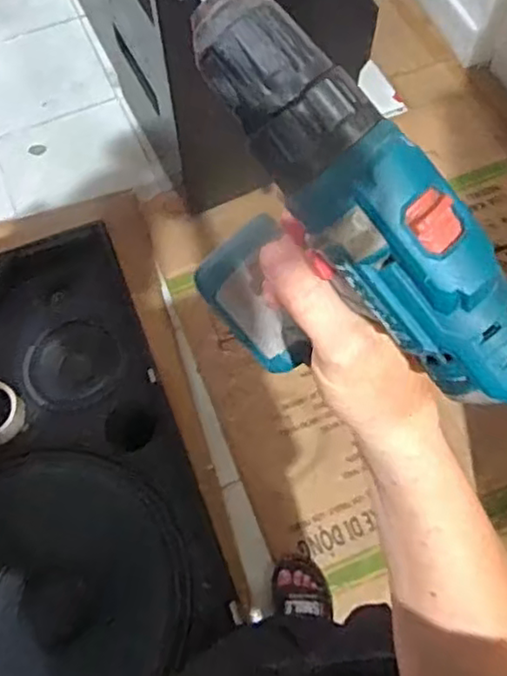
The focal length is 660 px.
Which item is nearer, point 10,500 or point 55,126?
point 10,500

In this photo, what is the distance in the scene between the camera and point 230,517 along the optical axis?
1553mm

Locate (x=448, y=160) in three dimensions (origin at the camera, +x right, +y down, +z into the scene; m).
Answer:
(0.564, -0.518, 1.872)

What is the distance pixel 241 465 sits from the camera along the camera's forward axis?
155.1 centimetres

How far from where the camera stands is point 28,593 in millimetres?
1008

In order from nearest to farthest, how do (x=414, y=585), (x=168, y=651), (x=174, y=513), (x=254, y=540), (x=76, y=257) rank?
(x=414, y=585)
(x=168, y=651)
(x=174, y=513)
(x=76, y=257)
(x=254, y=540)

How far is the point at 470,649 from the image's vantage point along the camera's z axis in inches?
14.77

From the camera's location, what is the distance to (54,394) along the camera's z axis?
3.623ft

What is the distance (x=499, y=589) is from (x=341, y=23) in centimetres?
125.9

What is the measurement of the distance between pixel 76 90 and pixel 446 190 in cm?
191.2

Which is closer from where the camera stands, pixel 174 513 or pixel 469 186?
pixel 174 513

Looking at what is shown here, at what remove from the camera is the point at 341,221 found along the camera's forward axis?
23.4 centimetres

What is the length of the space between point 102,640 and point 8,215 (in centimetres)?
124.7

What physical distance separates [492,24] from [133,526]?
169.6cm

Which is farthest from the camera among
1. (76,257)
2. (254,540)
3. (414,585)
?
(254,540)

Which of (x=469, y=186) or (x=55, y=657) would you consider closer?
(x=55, y=657)

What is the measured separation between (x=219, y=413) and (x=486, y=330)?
1.356 m

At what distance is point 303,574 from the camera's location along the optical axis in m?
1.458

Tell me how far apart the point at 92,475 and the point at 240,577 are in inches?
23.40

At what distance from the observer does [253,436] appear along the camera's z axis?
153.2cm

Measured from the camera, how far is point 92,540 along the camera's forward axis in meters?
1.037

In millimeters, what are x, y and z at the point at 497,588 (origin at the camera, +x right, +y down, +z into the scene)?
(128, 129, 373)

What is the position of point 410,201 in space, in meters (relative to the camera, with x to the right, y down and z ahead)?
(0.055, -0.048, 0.226)
